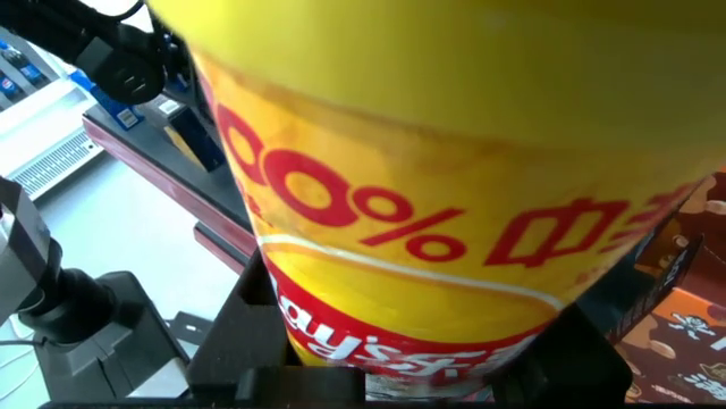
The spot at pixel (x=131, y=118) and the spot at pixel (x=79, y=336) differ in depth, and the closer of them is the spot at pixel (x=79, y=336).
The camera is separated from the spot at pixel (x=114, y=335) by 48.2 centimeters.
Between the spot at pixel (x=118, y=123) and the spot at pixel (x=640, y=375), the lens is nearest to the spot at pixel (x=640, y=375).
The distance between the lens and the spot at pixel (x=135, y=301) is 51.7 centimeters.
